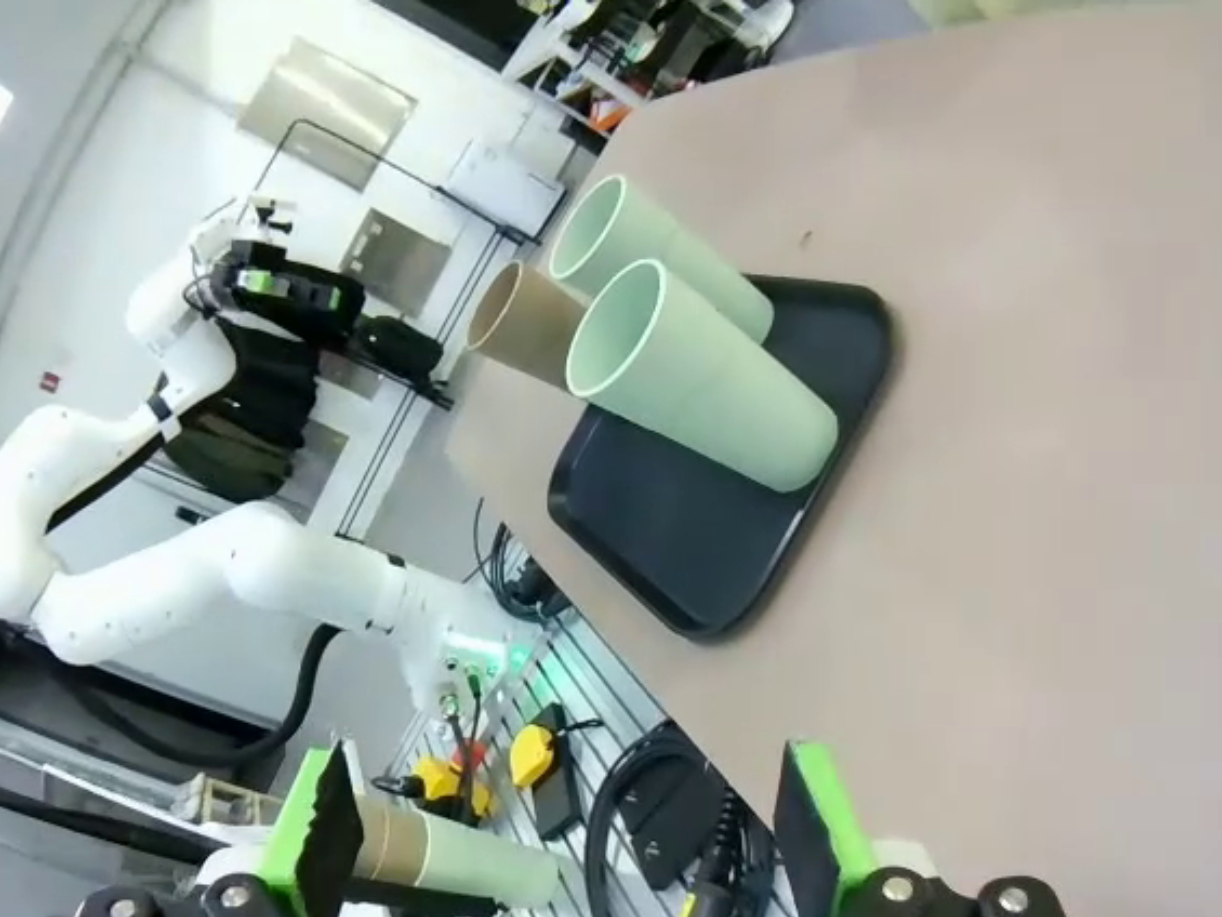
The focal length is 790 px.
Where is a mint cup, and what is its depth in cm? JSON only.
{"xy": [656, 357], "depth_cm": 39.4}
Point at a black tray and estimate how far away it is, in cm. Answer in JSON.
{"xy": [699, 539], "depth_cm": 55.3}
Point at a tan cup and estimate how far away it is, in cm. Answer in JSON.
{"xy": [526, 319], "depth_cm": 60.1}
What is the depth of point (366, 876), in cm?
66.5
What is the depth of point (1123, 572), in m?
0.283
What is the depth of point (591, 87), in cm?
302.3
